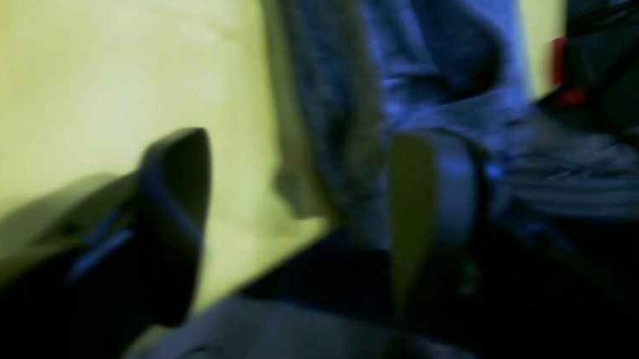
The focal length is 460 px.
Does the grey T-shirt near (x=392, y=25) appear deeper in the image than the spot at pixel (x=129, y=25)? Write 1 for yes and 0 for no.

1

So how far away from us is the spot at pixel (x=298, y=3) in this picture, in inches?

About 6.4 in

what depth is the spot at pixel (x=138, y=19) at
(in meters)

About 0.124 m

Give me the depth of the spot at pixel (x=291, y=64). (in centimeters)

About 17.2 cm

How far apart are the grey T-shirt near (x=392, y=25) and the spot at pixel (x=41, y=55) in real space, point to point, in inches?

About 4.8 in

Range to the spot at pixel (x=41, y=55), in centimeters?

About 10.5 cm

